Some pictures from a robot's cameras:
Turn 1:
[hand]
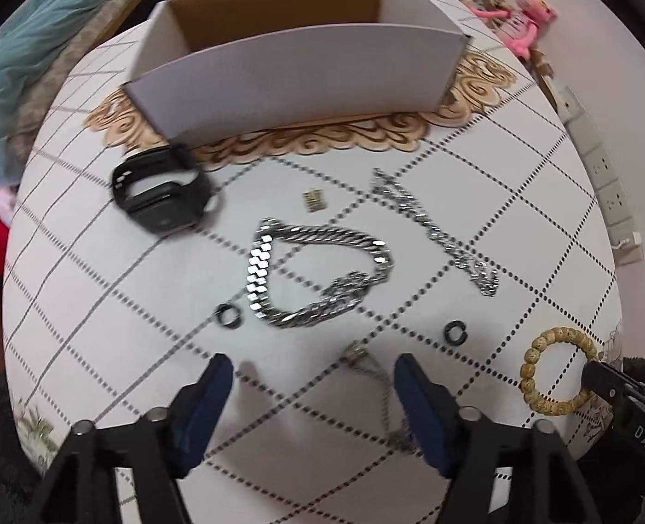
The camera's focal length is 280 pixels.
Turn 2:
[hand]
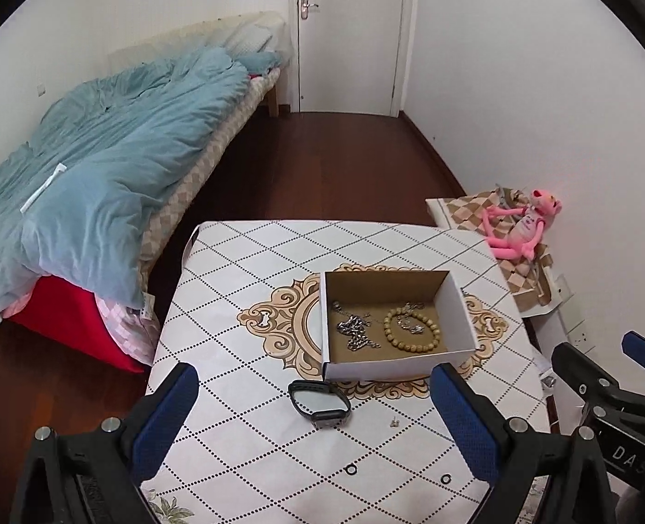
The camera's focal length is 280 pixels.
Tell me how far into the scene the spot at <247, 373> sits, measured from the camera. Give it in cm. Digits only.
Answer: 32.6
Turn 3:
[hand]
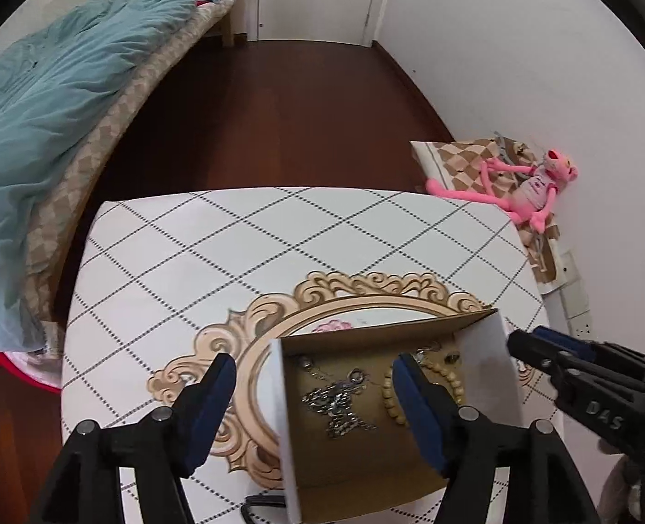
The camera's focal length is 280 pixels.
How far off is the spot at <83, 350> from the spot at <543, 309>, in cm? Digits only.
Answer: 53.8
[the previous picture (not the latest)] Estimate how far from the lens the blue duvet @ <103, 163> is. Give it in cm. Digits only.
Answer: 39.6
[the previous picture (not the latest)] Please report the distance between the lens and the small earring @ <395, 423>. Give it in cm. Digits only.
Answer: 28.7
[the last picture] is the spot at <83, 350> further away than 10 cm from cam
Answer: yep
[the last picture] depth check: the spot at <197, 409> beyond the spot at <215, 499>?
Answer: nope
